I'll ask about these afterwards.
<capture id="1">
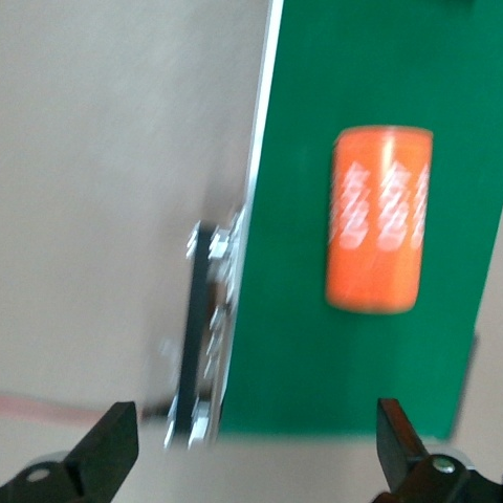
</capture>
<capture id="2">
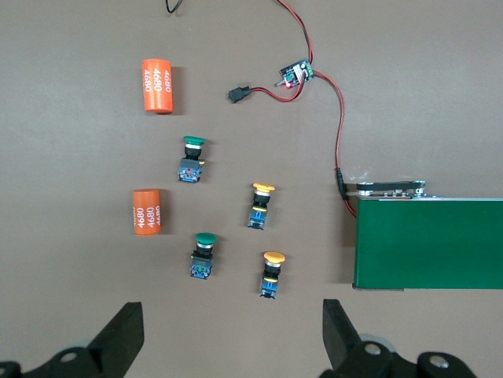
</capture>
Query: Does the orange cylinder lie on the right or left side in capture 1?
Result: right
